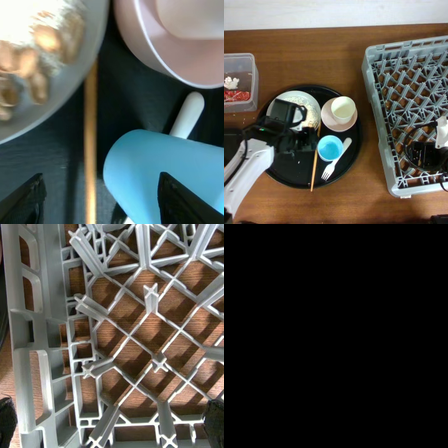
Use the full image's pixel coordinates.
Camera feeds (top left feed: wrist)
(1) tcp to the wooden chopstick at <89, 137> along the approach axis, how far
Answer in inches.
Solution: 2.1 in.
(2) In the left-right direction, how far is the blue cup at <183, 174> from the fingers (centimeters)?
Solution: Right: 4.2 cm.
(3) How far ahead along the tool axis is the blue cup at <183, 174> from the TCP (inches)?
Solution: 0.3 in.
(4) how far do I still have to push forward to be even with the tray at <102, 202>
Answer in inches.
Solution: 2.0 in.
